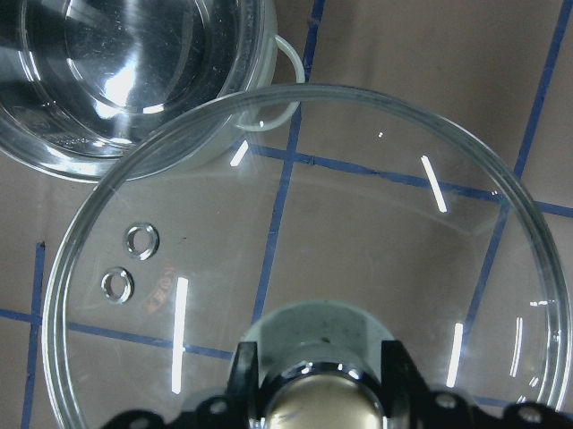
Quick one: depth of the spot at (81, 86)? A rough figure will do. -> The scene depth at the spot at (81, 86) is 0.38 meters.
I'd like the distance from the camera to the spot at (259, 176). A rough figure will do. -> The spot at (259, 176) has a depth from the camera of 0.43 meters.
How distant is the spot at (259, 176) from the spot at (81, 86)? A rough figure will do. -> The spot at (81, 86) and the spot at (259, 176) are 0.19 meters apart.
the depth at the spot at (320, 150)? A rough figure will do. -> From the viewpoint of this photo, the spot at (320, 150) is 0.43 meters away.
